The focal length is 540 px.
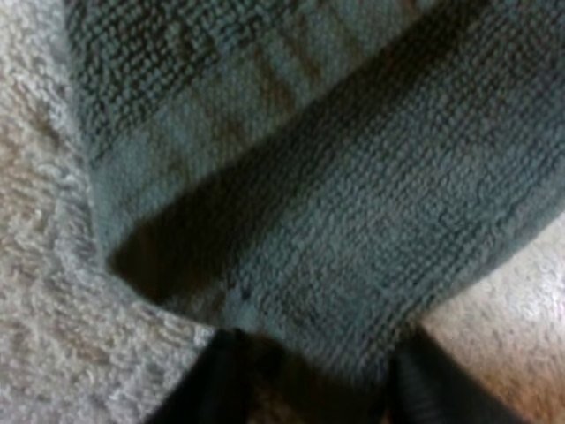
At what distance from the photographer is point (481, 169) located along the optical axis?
103 millimetres

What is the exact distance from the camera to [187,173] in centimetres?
9.3

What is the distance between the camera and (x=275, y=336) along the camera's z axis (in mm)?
98

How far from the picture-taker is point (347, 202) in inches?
3.93

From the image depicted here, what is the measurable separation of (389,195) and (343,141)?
1.3 cm

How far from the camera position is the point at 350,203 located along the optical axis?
3.94 inches

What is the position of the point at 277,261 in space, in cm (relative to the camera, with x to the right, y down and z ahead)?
(-0.3, 0.7, 9.9)

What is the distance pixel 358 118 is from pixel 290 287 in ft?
0.110

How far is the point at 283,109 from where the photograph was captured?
9.6 cm

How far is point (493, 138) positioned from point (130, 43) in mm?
68

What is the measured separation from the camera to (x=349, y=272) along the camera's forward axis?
100mm

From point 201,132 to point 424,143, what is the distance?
0.136 feet

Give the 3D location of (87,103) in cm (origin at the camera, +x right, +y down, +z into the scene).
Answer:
(-3.5, -2.0, 9.1)

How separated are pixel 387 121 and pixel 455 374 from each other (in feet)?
0.153

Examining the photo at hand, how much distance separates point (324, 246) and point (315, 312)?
0.040 feet

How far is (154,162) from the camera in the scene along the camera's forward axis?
0.305 ft

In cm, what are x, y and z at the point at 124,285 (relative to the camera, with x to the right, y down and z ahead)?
(-3.0, 1.1, 9.5)

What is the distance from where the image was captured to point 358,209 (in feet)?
0.329
